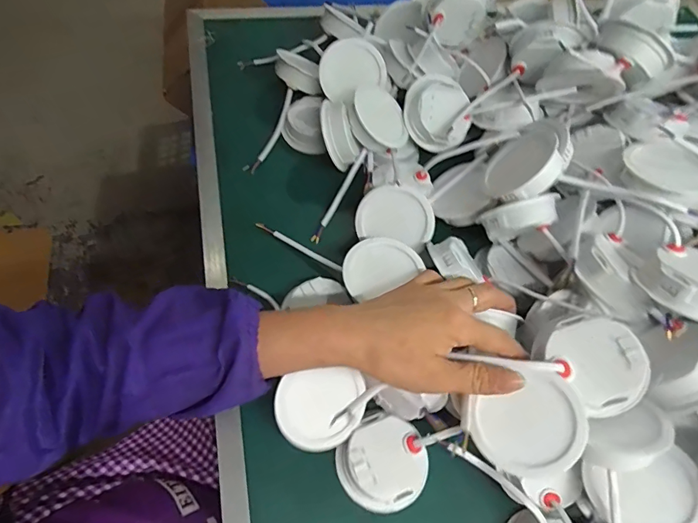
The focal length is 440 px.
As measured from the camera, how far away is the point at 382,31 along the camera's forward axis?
52.8cm

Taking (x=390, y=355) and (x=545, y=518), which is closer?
(x=390, y=355)

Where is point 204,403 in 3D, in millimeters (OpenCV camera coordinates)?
(-101, 98, 301)

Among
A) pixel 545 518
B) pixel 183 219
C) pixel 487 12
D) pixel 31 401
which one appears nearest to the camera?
pixel 31 401

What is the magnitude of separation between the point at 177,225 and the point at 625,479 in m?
1.24

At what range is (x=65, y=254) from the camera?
1.19 m

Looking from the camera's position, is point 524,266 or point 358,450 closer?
point 358,450

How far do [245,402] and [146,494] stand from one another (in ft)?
0.59

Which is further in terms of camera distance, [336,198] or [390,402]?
[336,198]

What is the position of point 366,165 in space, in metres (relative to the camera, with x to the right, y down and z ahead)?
(0.018, -0.101, 0.466)

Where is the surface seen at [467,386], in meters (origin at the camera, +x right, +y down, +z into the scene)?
(0.078, 0.083, 0.297)

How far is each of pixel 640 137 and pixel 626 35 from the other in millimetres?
86

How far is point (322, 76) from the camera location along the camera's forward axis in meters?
0.46

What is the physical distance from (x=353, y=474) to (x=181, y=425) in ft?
0.79

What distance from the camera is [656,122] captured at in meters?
0.39

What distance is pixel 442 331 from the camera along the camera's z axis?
303 mm

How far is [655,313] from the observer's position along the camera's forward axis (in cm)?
36.6

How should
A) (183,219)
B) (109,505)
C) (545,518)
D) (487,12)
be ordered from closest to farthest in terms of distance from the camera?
(545,518), (109,505), (487,12), (183,219)

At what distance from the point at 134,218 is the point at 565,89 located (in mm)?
1154

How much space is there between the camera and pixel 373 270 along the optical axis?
0.38 meters

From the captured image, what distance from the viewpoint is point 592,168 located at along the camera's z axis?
41.3 cm

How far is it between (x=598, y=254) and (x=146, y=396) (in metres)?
0.35

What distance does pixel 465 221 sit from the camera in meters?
0.45
